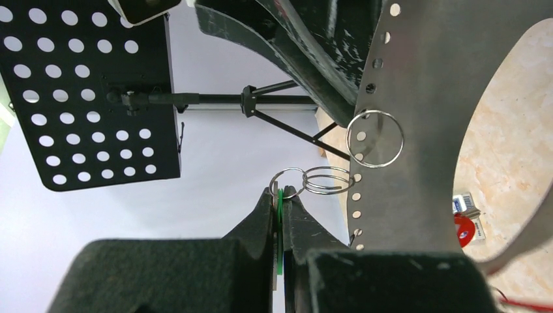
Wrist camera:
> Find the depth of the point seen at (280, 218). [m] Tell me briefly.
Roughly 0.104m.
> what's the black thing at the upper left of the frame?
It's a music-stand-style panel with rows of round holes, mounted on a tripod stand.
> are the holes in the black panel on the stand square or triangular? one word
Round
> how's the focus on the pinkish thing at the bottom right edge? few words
Blurry, out of focus
